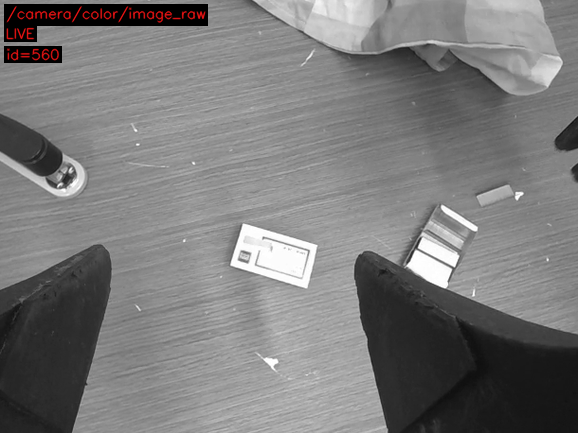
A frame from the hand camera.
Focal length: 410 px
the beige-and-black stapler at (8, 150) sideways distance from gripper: 6.7 inches to the left
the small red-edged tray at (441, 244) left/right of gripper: right
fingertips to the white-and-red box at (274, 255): 8.1 inches
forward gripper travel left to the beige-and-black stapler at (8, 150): 5.9 inches
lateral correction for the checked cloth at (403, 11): right
